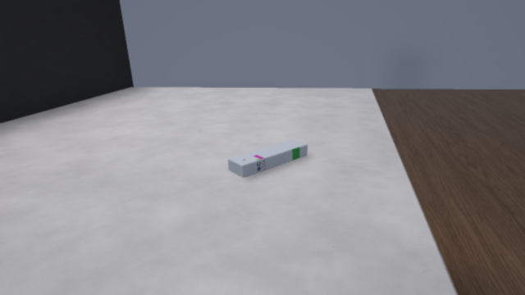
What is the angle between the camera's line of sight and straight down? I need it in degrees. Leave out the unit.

70

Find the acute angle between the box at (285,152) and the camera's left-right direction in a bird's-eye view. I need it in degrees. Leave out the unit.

39

